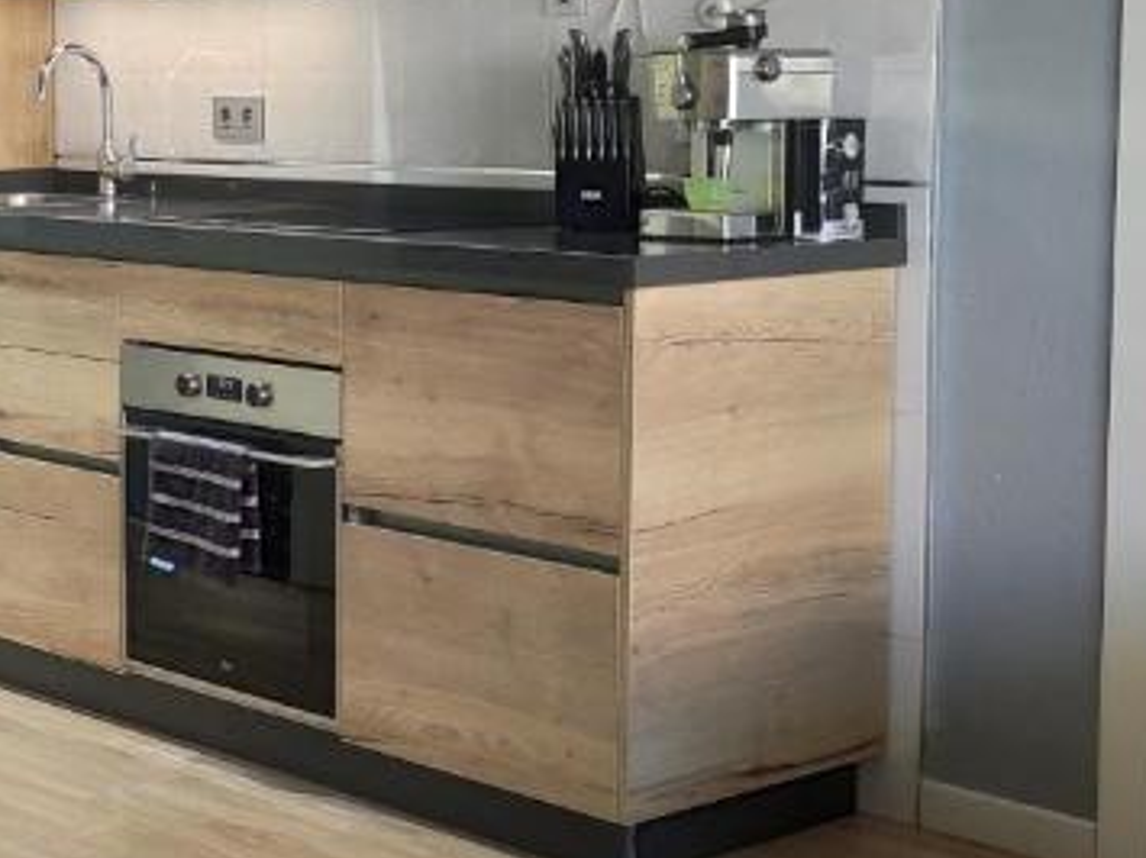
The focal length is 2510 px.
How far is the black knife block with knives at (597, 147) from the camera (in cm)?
413.7
